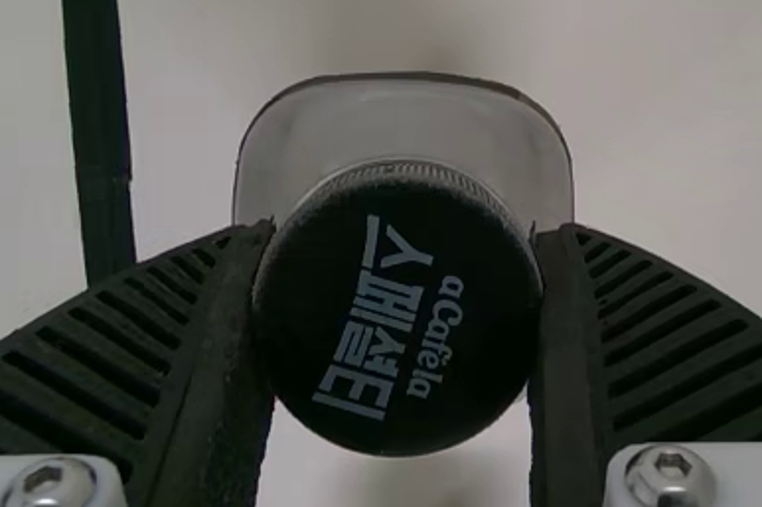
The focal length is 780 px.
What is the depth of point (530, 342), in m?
0.102
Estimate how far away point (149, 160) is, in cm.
27.9
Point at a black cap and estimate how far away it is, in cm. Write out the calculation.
Location: (395, 290)
Edges: (253, 308), (537, 308)
Apparent size = 537 - 253 = 284 px
True size ≈ 3.7 cm
Distance = focal length × true size / apparent size = 780 × 3.7 / 284 = 10.2 cm
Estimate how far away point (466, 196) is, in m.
0.098
